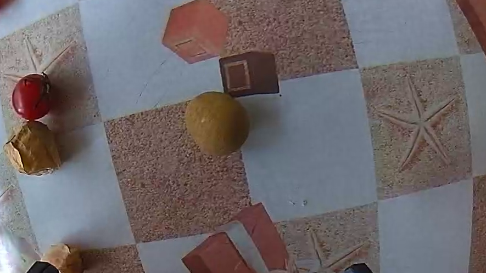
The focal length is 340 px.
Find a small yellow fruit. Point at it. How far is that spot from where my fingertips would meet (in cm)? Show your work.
Where the fingertips would meet: pixel (202, 260), depth ≈ 12.9 cm
Small yellow fruit: pixel (216, 121), depth ≈ 15.4 cm
Forward = object depth - fingertip depth = 15.4 - 12.9 = 2.5 cm
Right of the fingertips ≈ 0.6 cm
Down from the fingertips ≈ -5.8 cm
Total distance = √(forward² + right² + down²) = √(2.5² + 0.6² + (-5.8)²) = 6.3 cm
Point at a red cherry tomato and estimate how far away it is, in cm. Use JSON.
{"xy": [32, 101], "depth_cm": 16.8}
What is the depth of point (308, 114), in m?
0.173
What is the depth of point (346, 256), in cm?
18.5
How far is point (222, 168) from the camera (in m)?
0.186
